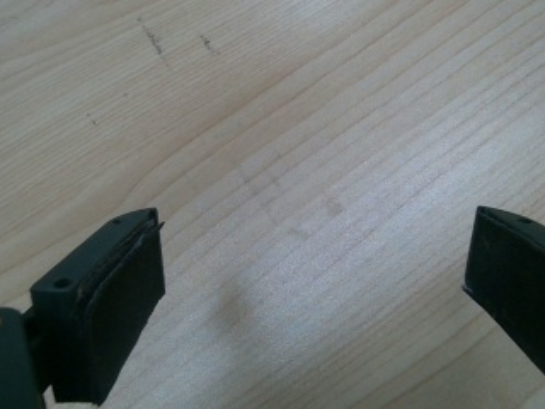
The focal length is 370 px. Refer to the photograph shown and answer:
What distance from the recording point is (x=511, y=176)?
130 mm

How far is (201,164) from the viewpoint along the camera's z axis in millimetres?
149

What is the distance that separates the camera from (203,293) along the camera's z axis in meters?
0.13

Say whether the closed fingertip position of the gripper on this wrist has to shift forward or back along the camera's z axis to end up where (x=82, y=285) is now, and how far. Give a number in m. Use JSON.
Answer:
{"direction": "back", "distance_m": 0.048}

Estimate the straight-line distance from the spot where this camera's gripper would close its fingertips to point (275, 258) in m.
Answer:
0.03

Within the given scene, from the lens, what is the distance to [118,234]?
0.08m

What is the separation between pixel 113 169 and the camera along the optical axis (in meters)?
0.15

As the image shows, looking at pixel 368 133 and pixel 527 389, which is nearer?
pixel 527 389

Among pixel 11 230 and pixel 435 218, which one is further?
pixel 11 230

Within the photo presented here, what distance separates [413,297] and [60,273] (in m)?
0.10

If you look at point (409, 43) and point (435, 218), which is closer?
point (435, 218)

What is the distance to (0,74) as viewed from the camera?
18.4 cm

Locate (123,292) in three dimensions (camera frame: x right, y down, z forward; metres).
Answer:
(-0.031, 0.018, 0.077)

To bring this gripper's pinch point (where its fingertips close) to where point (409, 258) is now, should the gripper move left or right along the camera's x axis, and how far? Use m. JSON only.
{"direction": "right", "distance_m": 0.035}

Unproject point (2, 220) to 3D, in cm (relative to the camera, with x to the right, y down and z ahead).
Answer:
(-11.2, 0.7, 15.2)

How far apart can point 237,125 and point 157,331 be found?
8.5cm

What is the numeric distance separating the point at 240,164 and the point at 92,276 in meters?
0.09

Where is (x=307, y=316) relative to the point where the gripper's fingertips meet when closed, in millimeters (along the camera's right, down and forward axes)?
(1, 31, 10)

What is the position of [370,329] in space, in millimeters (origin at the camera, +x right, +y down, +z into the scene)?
(32, 40, 118)

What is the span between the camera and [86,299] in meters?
0.07

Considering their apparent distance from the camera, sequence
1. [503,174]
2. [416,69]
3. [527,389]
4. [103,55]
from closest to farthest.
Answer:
1. [527,389]
2. [503,174]
3. [416,69]
4. [103,55]

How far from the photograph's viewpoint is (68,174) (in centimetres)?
15.6

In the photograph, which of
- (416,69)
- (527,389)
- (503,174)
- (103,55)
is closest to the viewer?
(527,389)

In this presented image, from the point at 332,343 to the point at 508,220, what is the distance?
0.06 meters

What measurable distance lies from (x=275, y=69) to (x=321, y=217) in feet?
0.23

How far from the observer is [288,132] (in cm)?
14.8

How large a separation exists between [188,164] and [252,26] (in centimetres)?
7.5
